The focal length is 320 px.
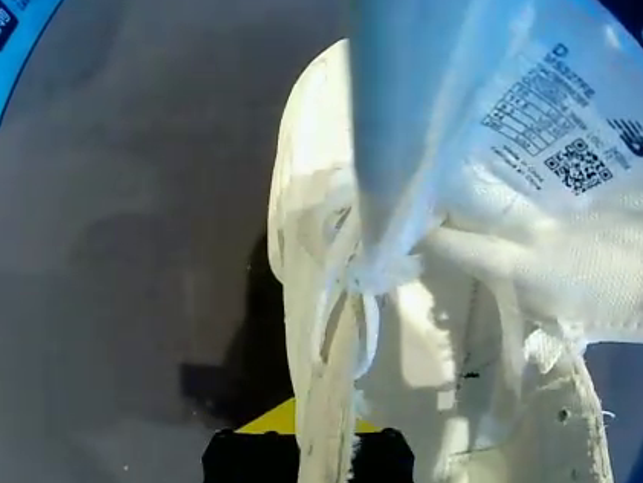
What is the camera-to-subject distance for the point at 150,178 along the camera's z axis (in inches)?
6.61

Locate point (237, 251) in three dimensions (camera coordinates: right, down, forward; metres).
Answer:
(-0.042, 0.005, 0.160)

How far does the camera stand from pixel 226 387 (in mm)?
144

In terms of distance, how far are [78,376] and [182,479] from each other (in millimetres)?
87

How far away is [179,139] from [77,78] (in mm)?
145

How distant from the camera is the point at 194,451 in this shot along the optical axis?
135mm

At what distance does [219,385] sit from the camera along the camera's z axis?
14.4 centimetres

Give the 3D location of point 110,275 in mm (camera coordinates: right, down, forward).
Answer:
(-119, 17, 155)

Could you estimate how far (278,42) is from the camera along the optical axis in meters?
0.193

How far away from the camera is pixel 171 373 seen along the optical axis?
0.473 ft

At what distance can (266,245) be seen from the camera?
0.161 m

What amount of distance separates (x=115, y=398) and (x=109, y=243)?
0.089 meters

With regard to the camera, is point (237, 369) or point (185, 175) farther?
point (185, 175)

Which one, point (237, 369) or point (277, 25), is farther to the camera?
point (277, 25)

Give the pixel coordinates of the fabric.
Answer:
(436,330)

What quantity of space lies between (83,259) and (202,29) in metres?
0.185

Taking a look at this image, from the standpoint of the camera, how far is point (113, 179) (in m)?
0.167

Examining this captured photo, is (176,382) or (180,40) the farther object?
(180,40)
